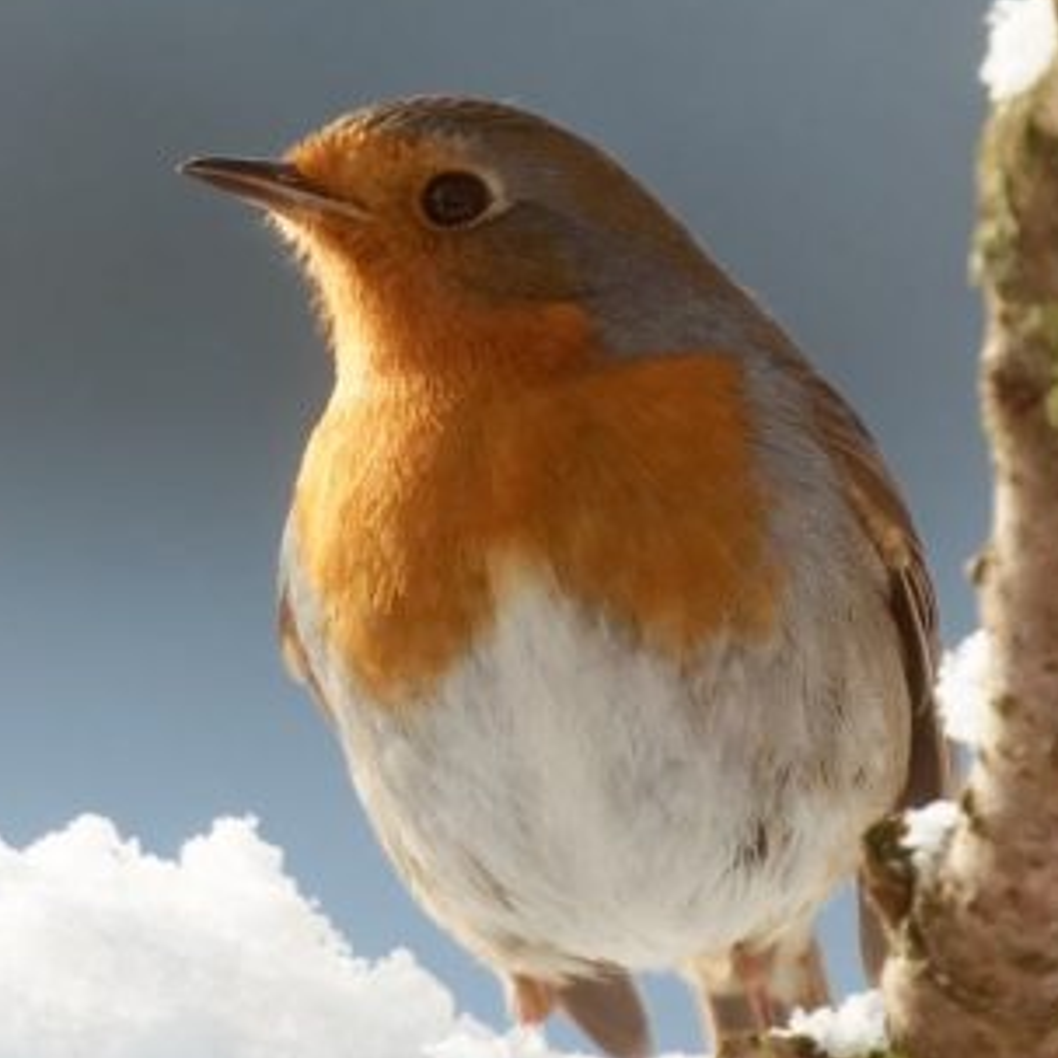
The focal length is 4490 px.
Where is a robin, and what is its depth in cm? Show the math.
Position in the image: (588, 574)
Opposite edges: (406, 99), (762, 1028)
Apparent size = sqrt((762 - 406)^2 + (1028 - 99)^2) = 995 px
Real size ≈ 10.8 cm
Distance from the camera = focal length * real size / apparent size = 4490 * 10.8 / 995 = 48.7 cm
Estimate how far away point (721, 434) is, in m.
0.48
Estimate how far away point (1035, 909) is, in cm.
32.3
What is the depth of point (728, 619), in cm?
47.8
